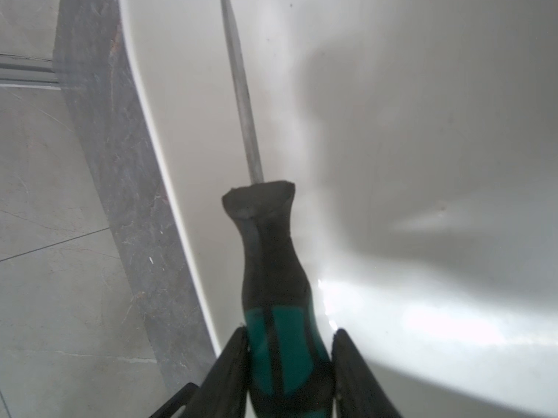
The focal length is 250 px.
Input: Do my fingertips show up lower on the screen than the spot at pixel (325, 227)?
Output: Yes.
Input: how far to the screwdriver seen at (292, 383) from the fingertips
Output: It measures 2.4 centimeters.
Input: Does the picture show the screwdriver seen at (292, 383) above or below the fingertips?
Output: In the picture, the screwdriver seen at (292, 383) is below the fingertips.
